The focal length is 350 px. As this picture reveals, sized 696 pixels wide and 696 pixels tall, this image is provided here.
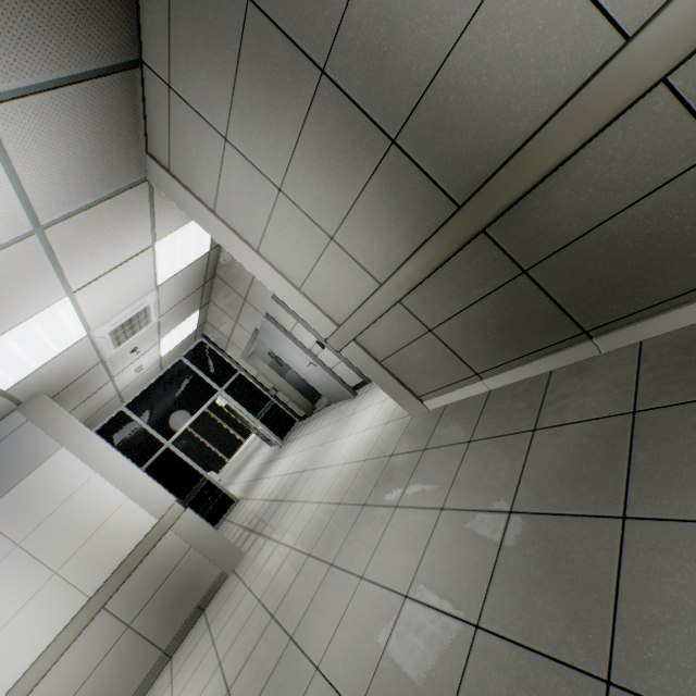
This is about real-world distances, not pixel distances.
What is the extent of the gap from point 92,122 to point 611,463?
11.6 feet

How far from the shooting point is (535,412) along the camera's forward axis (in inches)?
80.0

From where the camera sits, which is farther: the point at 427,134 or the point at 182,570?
the point at 182,570

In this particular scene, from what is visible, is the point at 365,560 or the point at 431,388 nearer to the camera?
the point at 365,560

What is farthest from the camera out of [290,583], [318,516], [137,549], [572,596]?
[137,549]

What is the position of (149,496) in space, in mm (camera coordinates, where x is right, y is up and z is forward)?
(-2515, -1881, 4410)

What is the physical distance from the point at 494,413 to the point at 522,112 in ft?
5.62

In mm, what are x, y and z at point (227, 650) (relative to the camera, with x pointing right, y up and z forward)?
(-1029, -2594, 2980)

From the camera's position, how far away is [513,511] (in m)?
1.65

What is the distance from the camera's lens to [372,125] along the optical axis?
1798 mm

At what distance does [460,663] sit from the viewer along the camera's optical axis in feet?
4.39

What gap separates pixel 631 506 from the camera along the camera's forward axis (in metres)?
1.26

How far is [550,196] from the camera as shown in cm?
159

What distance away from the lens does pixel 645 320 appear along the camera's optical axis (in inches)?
67.5

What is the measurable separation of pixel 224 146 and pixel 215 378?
688 cm

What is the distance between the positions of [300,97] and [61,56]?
1.32 m

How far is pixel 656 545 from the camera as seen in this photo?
3.66ft

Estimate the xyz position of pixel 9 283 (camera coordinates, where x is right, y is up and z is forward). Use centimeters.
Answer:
(-265, 51, 272)

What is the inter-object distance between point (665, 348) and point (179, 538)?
5161 mm

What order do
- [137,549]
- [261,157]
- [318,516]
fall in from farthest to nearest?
[137,549] → [318,516] → [261,157]

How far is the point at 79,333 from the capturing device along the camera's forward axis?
13.3 feet

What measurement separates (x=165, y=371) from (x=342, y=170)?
7520 mm

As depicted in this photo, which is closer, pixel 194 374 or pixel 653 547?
pixel 653 547
